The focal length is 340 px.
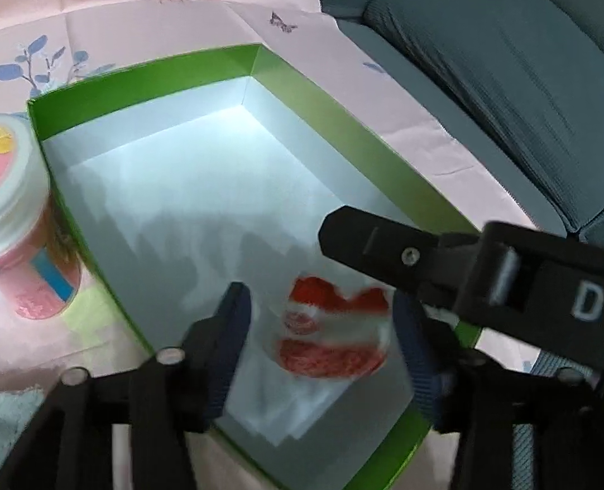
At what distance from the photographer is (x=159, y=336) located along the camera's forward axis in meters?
0.178

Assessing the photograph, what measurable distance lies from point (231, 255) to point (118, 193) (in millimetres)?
93

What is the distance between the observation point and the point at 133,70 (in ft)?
0.620

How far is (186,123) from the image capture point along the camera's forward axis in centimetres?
26.8

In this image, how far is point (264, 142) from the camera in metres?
0.291

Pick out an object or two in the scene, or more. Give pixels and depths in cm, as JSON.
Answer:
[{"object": "green-rimmed box", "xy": [147, 90], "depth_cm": 21.1}, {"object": "grey sofa", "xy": [521, 37], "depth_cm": 47.3}]

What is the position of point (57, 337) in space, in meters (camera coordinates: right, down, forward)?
(-0.141, 0.058, 0.156)

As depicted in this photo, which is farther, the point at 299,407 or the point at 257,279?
the point at 257,279

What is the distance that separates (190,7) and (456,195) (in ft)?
1.486

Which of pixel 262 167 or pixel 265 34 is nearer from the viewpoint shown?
pixel 262 167

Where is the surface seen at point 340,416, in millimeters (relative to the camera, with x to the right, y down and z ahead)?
(21, 103, 186)

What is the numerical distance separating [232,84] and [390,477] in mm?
300

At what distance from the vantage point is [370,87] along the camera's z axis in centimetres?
45.4

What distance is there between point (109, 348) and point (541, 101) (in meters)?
0.706

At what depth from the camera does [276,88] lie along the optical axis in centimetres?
26.9

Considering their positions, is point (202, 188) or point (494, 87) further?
point (494, 87)

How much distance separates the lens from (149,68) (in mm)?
198

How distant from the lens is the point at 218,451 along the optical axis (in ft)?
0.513
